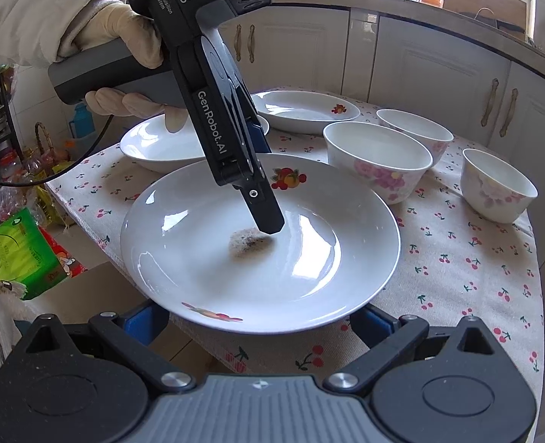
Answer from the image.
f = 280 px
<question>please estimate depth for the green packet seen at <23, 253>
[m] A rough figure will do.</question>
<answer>0.46 m</answer>
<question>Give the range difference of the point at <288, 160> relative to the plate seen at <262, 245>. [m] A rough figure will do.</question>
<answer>0.05 m</answer>
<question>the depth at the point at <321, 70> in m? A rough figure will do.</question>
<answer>0.79 m</answer>
